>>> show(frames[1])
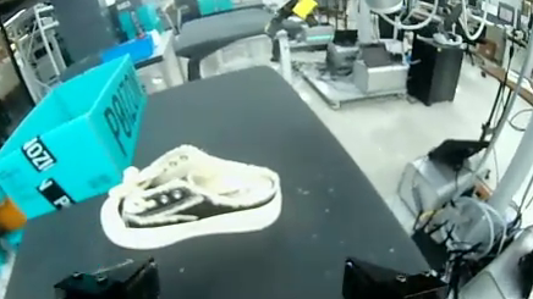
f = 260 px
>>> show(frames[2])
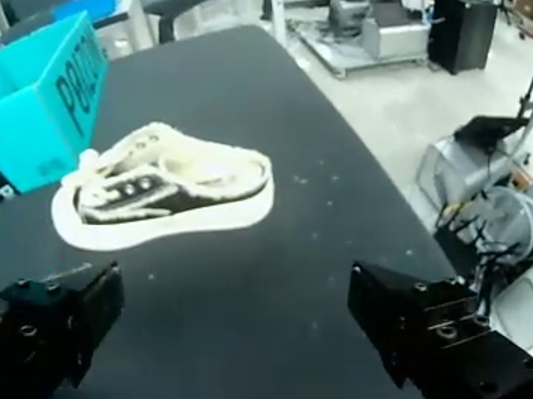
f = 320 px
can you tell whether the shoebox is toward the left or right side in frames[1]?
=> Left
